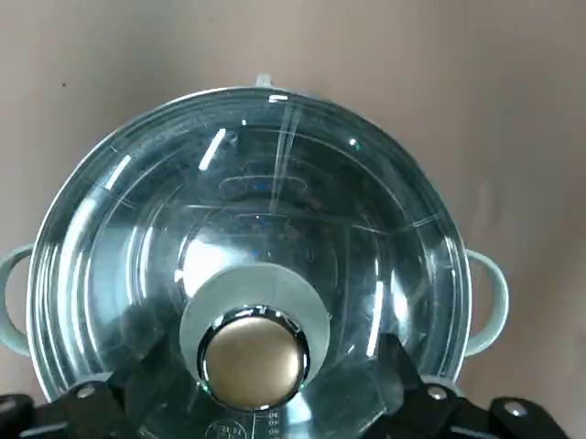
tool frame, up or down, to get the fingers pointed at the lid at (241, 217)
Up.
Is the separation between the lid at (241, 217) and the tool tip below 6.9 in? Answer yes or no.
Yes.
